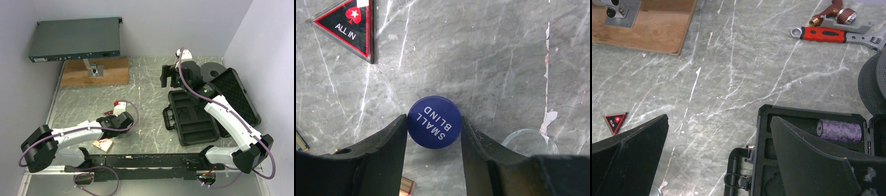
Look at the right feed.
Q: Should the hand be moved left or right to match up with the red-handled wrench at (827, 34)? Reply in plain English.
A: To center on the red-handled wrench at (827, 34), the arm must translate right.
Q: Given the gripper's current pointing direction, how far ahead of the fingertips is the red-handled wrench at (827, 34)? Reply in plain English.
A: The forward offset of the red-handled wrench at (827, 34) from the gripper's fingertips along the gripper's axis is 32.2 cm.
